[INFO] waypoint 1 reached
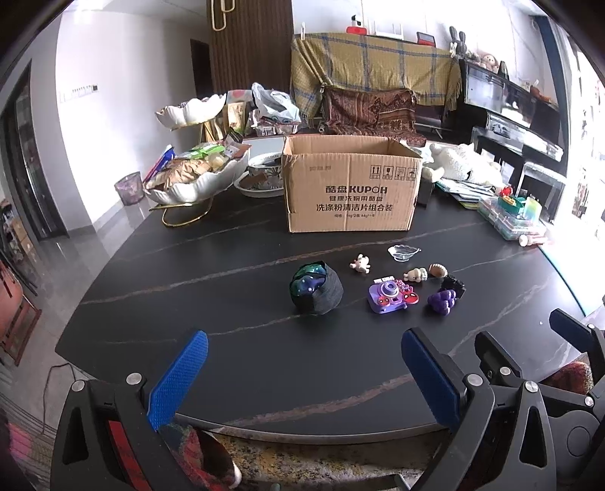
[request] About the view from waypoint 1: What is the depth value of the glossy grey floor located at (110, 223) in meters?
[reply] Depth: 1.61 m.
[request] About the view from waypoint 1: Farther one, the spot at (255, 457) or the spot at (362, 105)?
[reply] The spot at (362, 105), it's more distant.
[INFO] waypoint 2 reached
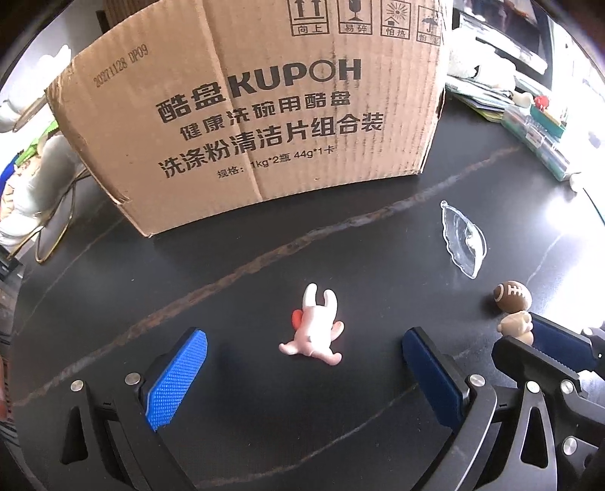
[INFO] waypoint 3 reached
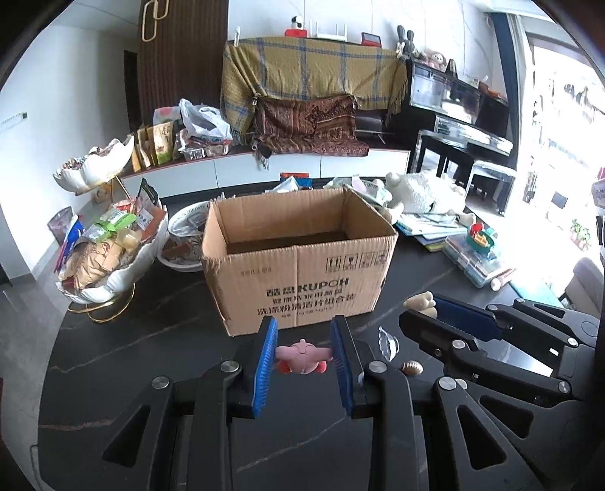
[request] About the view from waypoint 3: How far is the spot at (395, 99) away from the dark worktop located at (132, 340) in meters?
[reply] They're about 1.89 m apart.
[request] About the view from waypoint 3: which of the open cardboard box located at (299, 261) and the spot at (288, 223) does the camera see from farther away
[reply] The spot at (288, 223), it's more distant.
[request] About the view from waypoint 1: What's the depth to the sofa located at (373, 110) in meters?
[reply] Maybe 1.36 m.
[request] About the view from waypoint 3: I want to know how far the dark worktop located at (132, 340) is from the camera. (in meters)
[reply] Depth: 0.31 m.
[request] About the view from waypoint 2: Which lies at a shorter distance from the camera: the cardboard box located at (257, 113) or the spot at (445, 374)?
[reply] The spot at (445, 374) is nearer.
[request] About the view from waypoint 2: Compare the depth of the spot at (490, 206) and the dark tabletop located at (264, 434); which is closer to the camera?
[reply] The closer one is the dark tabletop located at (264, 434).
